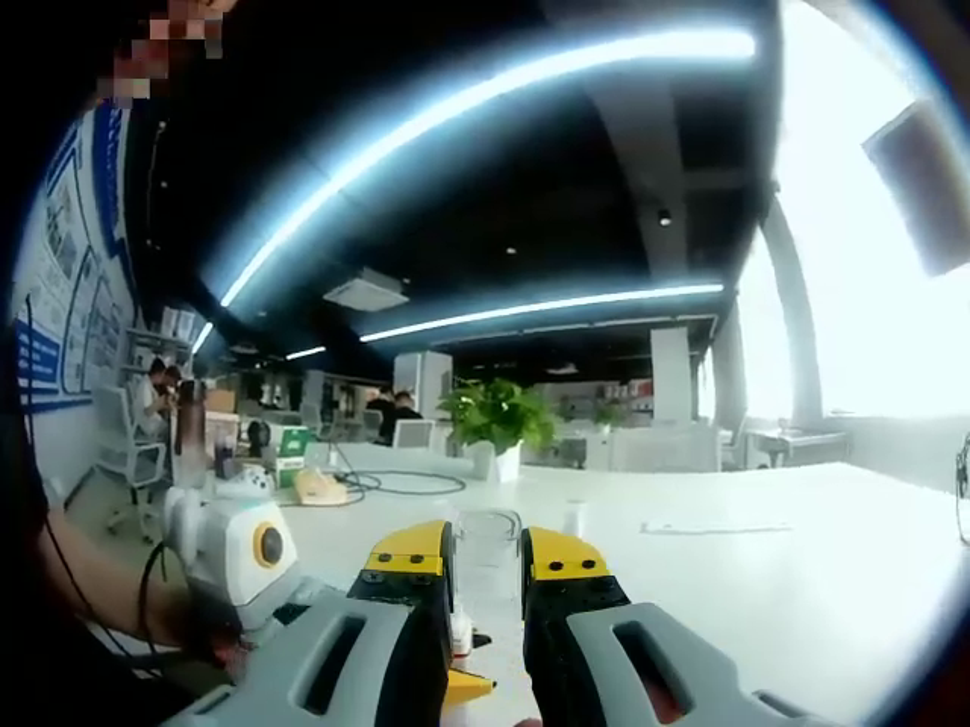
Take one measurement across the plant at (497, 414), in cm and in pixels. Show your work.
Actual size ≈ 27.3 cm
Opposite edges: (453, 424), (545, 405)
Size in the image = √((545 − 453)² + (424 − 405)²) = 94 px
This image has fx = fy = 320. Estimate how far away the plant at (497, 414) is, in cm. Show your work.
Depth = focal length × actual size ÷ size in the image = 320 × 27.3 ÷ 94 = 92.9 cm
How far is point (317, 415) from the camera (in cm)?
485.0
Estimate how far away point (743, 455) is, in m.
1.976
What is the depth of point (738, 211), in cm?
208.6
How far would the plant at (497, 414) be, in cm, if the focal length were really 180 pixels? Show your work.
Depth = focal length × actual size ÷ size in the image = 180 × 27.3 ÷ 94 = 52.3 cm
